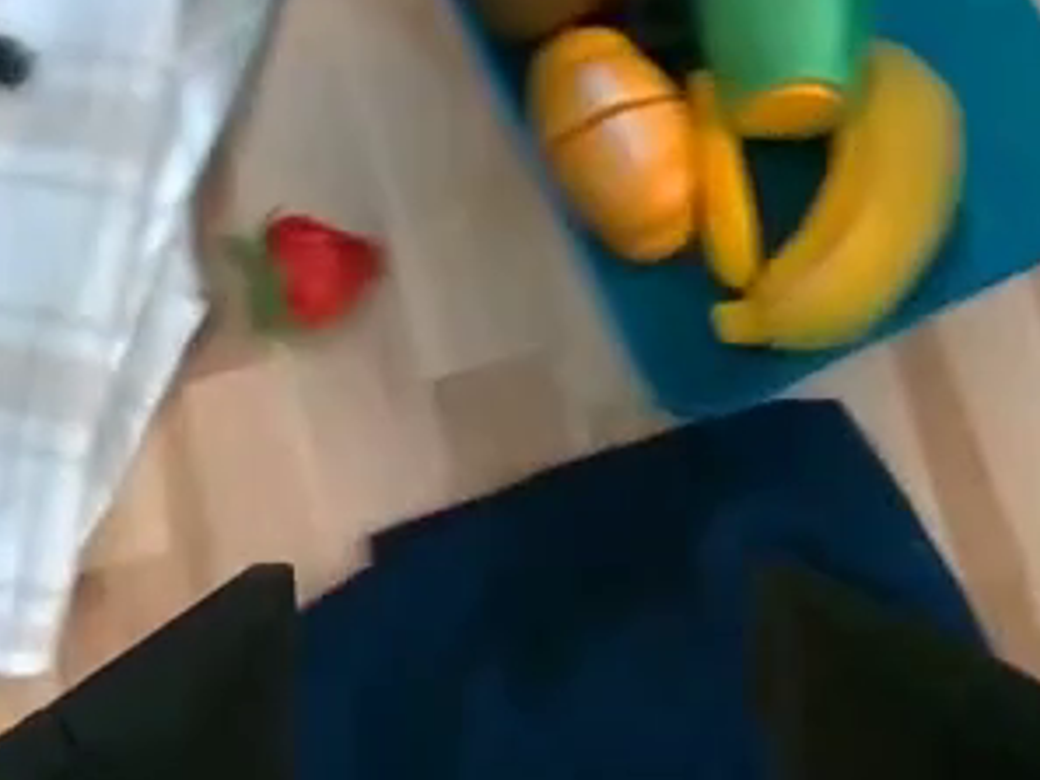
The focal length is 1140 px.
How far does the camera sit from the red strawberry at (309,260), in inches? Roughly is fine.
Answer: It's about 13 inches away.
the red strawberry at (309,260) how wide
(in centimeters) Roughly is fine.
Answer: I'd put it at 4 centimeters.
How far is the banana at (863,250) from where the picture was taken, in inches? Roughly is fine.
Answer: About 12 inches from the camera.
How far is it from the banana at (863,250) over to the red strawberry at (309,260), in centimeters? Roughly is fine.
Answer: Around 15 centimeters.
